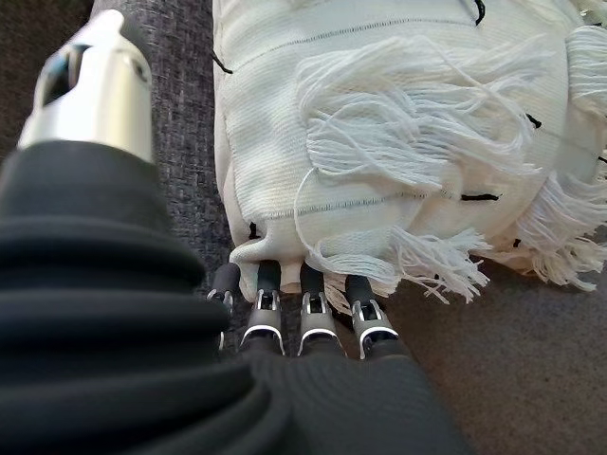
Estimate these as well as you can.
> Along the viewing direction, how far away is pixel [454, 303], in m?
0.398 m, roughly.
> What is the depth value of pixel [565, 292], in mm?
I'd say 304 mm.
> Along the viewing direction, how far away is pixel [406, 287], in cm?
The camera is 45.8 cm from pixel [406, 287].
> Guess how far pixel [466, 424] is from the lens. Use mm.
395 mm.
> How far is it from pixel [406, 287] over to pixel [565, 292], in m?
0.190 m or so.
